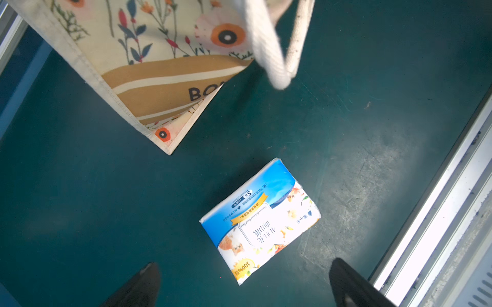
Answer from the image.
> x, y, z in cm of the glossy floral pack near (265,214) relative to the camera (x forward, y right, z down)?
20.8, 2.6, 6.1
